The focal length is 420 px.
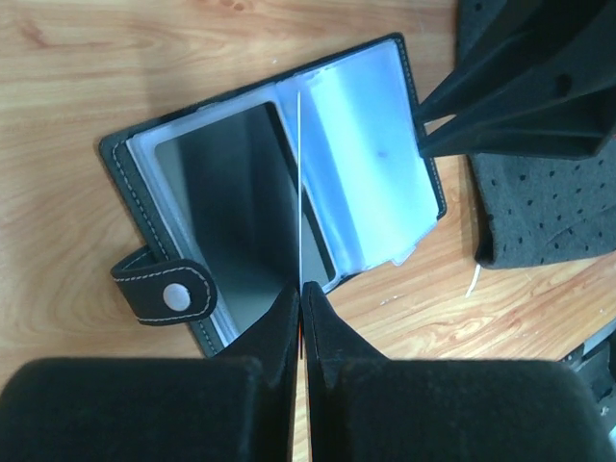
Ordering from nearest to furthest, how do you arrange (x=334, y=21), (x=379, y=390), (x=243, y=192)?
1. (x=379, y=390)
2. (x=243, y=192)
3. (x=334, y=21)

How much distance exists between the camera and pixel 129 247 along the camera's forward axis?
15.6 cm

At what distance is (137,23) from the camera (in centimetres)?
15.0

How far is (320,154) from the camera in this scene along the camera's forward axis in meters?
0.181

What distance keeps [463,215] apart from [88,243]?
0.210 meters

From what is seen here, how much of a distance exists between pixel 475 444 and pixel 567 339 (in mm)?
396

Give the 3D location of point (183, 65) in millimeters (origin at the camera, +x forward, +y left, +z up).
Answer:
(161, 48, 64)

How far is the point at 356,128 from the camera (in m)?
0.185

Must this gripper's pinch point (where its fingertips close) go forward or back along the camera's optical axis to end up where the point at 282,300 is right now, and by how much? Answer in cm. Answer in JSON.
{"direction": "back", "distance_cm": 2.8}

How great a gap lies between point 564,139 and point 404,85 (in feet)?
0.260

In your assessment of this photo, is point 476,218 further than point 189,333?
Yes

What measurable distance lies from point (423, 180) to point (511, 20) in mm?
80

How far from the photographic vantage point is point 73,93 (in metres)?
0.142

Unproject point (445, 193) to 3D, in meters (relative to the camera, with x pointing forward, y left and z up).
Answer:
(0.250, -0.083, 0.022)

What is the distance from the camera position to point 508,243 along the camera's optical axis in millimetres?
258

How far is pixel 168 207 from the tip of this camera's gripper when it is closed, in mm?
58

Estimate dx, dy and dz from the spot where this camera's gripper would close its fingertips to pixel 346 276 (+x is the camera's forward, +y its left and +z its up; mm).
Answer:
(56, -20, -2)

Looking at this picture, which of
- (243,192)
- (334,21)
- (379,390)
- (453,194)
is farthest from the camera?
(453,194)

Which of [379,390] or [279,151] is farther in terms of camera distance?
[279,151]

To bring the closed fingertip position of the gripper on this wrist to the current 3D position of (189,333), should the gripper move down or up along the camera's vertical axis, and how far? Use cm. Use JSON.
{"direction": "down", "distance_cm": 2.3}

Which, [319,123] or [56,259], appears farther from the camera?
[319,123]

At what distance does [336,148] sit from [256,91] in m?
0.042

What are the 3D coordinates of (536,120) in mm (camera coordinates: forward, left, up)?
(181, -100, 48)

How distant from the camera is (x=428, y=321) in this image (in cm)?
25.4

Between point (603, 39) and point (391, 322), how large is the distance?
6.36 inches

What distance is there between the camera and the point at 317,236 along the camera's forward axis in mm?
188

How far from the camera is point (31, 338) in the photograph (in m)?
0.142
